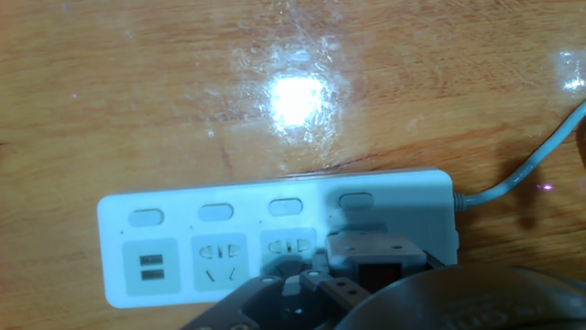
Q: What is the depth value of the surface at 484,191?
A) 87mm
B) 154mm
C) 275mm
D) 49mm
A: C) 275mm
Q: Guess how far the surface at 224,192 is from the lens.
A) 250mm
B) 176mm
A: A) 250mm
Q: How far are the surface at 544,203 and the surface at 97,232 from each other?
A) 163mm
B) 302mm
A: B) 302mm
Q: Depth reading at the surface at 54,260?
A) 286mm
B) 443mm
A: A) 286mm
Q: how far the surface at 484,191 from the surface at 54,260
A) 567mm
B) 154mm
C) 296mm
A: C) 296mm
